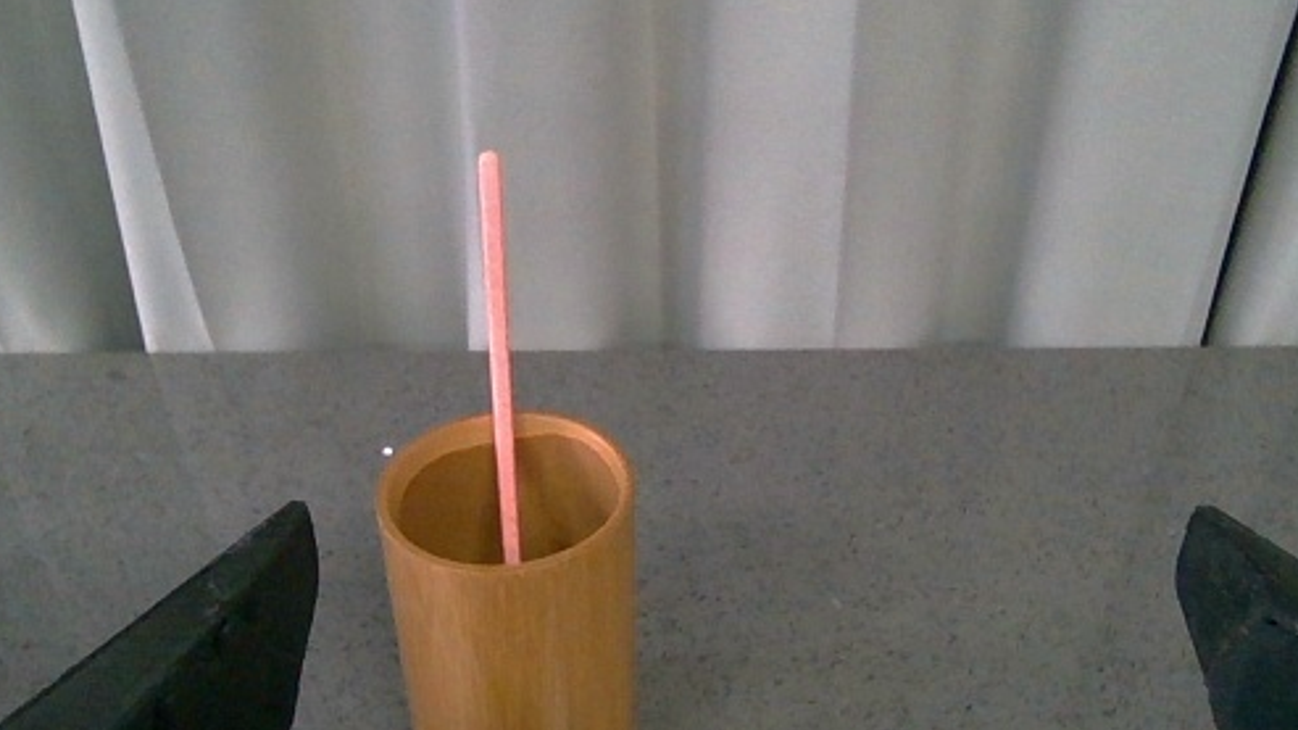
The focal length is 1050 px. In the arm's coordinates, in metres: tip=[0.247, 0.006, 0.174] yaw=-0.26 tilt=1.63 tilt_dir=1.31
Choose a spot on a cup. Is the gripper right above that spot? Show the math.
Cup: at (514, 652)
Spot straight below the gripper: below the image
Offset right in the image ~ -0.051 m
Offset up in the image ~ 0.158 m
Image right, in the arm's axes = (cos(yaw), sin(yaw)) = (cos(-0.26), sin(-0.26)) = (0.966, -0.257)
Image up, in the arm's axes = (-sin(yaw), cos(yaw)) = (0.257, 0.966)
Move = offset right * image right + offset up * image up = -0.051 * (0.966, -0.257) + 0.158 * (0.257, 0.966) = (-0.009, 0.166) m
New position = tip + move = (0.247, 0.006) + (-0.009, 0.166) = (0.238, 0.172) m
Length of the move = sqrt((-0.009)**2 + 0.166**2) = 0.166 m
Lined up (within 0.02 m)? 0.166 >= 0.02, so no
